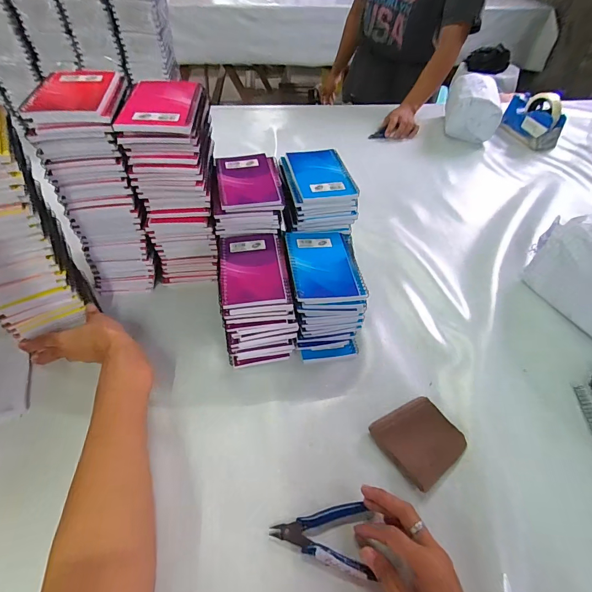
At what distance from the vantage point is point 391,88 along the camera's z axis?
129.2cm

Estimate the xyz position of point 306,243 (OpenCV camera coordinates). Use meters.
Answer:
(0.015, -0.078, 0.530)

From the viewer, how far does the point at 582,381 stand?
20.18 inches

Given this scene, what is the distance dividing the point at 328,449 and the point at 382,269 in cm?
34.1

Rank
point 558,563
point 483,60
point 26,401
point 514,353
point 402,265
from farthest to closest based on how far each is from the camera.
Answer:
point 483,60
point 402,265
point 514,353
point 26,401
point 558,563

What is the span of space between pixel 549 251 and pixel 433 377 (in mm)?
303

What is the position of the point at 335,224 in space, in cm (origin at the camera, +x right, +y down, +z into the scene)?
(6.2, -11.2, 55.8)

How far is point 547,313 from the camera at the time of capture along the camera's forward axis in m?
0.585

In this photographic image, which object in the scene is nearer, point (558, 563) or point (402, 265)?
point (558, 563)

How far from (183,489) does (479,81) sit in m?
1.199

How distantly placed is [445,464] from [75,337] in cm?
47.3

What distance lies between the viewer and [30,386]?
1.581 feet

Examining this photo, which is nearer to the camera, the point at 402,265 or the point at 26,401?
the point at 26,401

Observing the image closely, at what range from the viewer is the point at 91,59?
85.0 centimetres

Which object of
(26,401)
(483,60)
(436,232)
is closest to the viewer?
(26,401)

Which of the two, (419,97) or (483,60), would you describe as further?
(483,60)

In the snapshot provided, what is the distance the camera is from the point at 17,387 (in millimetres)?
475

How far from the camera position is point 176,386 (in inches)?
19.51

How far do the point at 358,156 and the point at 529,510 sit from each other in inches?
34.28

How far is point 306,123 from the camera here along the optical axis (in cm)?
106.4

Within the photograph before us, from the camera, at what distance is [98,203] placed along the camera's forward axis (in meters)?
0.486

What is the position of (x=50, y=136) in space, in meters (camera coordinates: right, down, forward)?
(-0.289, -0.187, 0.421)

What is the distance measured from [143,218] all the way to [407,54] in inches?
45.08
